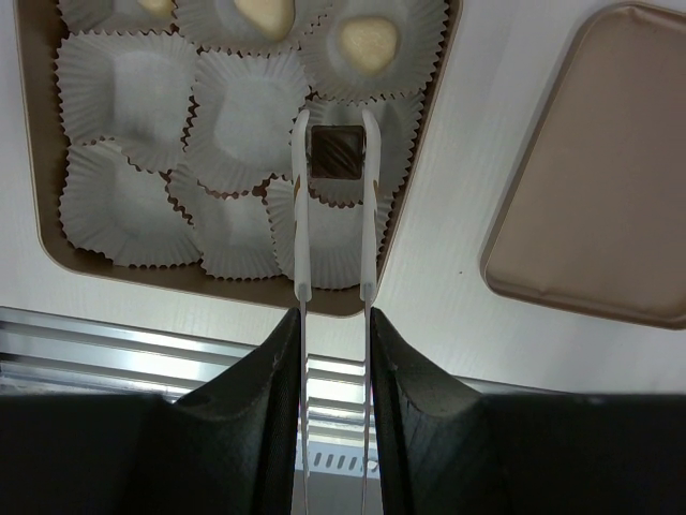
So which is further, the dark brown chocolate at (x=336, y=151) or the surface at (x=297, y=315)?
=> the dark brown chocolate at (x=336, y=151)
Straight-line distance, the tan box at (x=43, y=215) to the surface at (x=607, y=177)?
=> about 33.6 cm
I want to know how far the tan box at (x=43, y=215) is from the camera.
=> about 21.6 cm
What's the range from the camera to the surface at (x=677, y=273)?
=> about 30.8 cm
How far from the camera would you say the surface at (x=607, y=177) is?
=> about 27.3 cm
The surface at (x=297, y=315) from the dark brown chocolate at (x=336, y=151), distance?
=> about 8.6 cm
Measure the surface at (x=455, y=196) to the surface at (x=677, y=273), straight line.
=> about 18.6 cm
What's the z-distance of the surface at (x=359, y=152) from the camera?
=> about 19.0 cm
